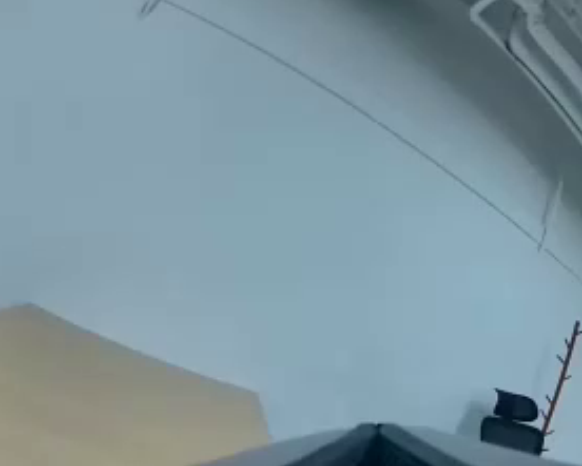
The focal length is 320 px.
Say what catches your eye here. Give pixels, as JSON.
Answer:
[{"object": "table", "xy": [11, 403]}]

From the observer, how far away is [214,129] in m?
1.292

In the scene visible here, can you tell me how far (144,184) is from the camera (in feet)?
4.031

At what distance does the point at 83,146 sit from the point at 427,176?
4.917ft

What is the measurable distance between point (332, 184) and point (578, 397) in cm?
248.3

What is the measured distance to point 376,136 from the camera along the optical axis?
142.5 cm

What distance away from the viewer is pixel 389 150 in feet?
4.699

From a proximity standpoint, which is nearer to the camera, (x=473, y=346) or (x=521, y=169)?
(x=473, y=346)

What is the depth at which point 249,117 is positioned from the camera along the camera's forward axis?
132.2cm

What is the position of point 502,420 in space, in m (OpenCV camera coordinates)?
(1.023, 0.947, 1.189)

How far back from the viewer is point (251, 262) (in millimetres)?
1277

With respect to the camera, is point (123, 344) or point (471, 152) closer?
point (123, 344)

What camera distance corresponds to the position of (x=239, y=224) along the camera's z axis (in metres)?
1.280

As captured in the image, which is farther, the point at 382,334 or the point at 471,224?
the point at 471,224

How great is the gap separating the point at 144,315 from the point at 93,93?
0.895 meters

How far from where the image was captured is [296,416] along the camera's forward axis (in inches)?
49.12

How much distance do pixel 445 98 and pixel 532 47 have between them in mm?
523

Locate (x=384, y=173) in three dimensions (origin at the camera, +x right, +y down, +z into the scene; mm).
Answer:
(422, -279, 1416)
